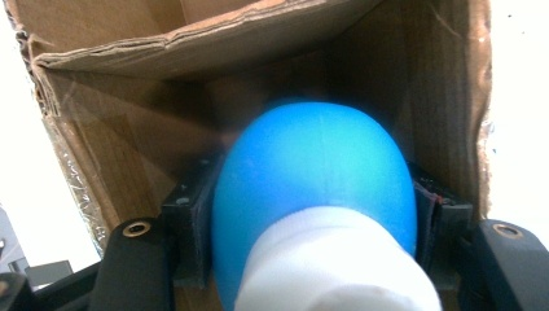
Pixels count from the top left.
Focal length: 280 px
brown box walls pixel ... (122, 136)
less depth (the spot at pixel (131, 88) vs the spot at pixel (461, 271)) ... spot at pixel (461, 271)
